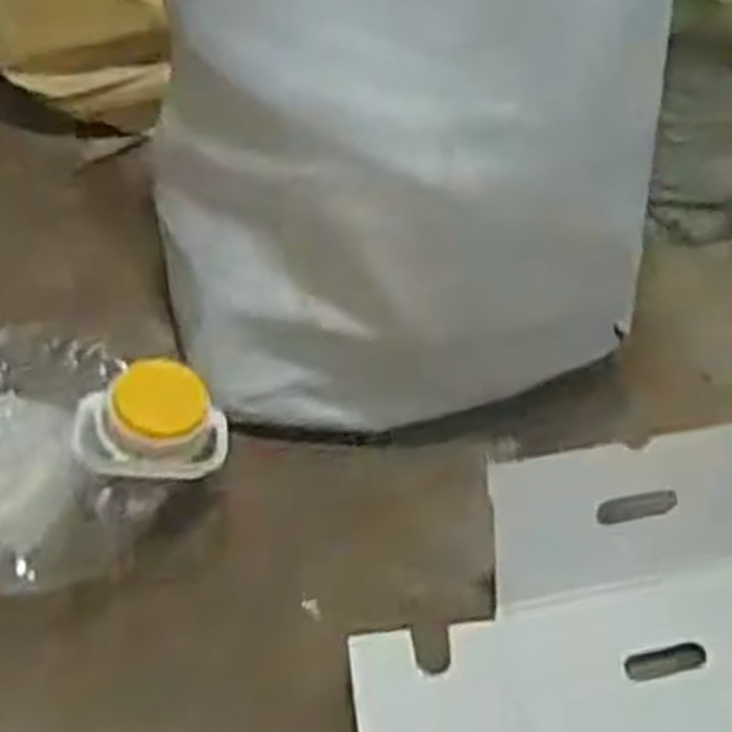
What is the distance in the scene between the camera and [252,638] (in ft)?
3.417

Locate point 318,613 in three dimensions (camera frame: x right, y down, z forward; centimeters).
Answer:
(-3.9, 22.3, 105.7)

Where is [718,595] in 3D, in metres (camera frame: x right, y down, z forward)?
(0.328, 0.212, 1.010)

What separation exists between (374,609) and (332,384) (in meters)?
0.220

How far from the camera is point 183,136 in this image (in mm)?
1134

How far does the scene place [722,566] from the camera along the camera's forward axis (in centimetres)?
101.9

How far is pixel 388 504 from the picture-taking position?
111.2 cm

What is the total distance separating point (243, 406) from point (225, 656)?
0.849 feet

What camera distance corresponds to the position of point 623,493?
1.012 meters

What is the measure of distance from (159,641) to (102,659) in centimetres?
4.8

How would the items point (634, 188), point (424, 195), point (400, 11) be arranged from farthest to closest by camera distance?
point (634, 188) → point (424, 195) → point (400, 11)

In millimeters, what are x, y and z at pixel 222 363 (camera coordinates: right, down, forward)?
(-147, -7, 1181)

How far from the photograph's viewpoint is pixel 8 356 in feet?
4.101

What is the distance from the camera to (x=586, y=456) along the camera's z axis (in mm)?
1013

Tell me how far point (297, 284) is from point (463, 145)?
10.43 inches

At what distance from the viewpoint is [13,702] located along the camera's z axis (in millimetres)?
991

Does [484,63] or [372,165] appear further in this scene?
[372,165]

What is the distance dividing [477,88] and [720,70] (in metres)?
0.606

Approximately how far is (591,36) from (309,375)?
45.1 centimetres

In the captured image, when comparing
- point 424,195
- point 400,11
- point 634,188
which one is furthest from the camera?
point 634,188

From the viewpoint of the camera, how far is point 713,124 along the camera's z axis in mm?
1368

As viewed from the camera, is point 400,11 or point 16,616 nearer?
point 400,11
